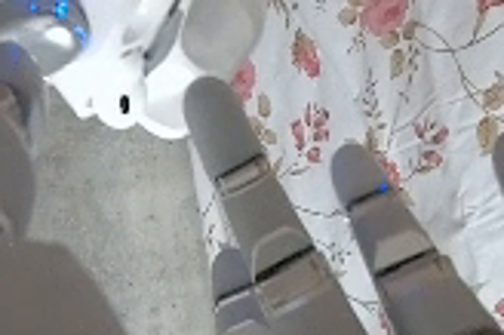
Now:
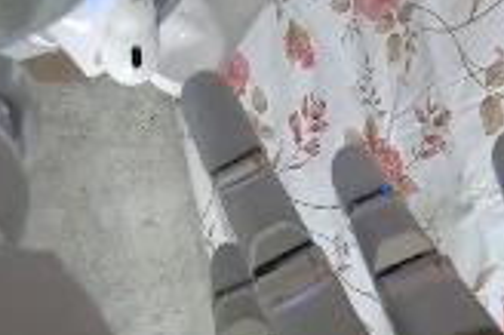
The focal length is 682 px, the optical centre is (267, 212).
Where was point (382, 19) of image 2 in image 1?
[387, 35]
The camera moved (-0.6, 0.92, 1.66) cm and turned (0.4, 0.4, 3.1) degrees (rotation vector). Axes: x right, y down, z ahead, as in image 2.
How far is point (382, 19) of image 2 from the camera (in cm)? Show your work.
Same point in image 1: (387, 35)
Lens distortion: small, but non-square pixels can throw off triangulation
Estimated depth: about 65.1 cm
